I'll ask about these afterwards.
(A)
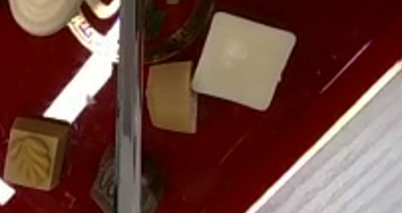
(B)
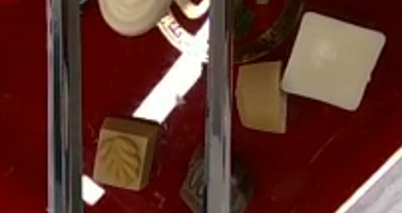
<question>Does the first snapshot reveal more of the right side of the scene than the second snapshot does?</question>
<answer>Yes.</answer>
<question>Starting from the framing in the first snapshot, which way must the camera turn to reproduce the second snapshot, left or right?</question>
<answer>Left.</answer>
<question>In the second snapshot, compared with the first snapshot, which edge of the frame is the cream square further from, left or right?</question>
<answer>Left.</answer>
